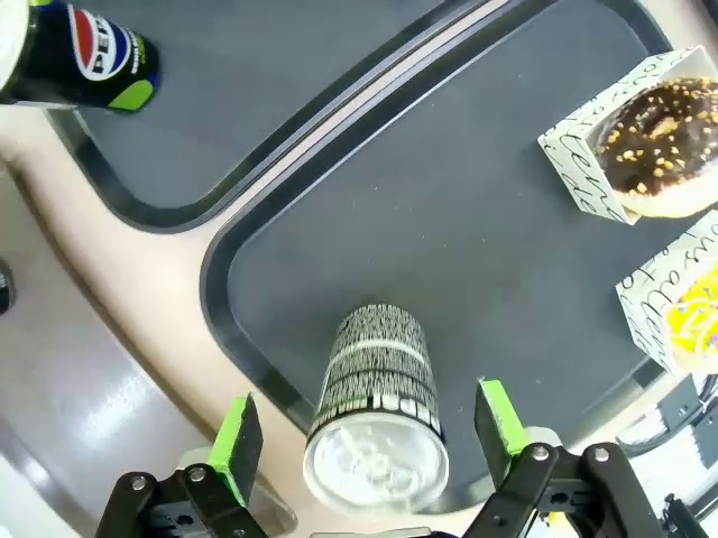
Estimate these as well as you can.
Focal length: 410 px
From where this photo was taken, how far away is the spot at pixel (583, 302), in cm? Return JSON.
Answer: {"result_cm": 22.9}
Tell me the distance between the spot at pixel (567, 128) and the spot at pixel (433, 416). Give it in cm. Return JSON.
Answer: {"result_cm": 15.5}
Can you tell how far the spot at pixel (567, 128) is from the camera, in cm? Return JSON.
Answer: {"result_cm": 18.1}
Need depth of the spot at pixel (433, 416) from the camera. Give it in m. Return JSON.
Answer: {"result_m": 0.136}
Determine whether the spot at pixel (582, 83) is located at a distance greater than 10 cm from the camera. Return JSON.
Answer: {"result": true}
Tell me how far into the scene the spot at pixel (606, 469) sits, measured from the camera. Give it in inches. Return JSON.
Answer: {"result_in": 3.2}
